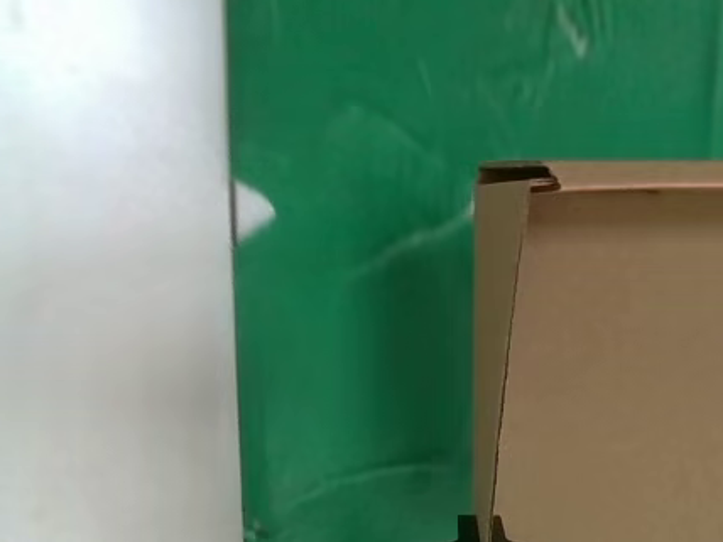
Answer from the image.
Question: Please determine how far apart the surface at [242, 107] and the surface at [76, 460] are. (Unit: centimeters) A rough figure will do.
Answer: Roughly 16 cm.

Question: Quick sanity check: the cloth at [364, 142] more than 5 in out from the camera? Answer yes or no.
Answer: yes

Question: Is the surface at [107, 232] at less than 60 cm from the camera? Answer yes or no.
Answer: yes

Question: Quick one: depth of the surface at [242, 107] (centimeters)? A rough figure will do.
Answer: It's about 28 cm away.

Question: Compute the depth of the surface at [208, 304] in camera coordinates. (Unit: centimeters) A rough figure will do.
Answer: It's roughly 28 cm from the lens.

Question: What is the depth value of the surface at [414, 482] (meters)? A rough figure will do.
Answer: 0.32 m from the camera.

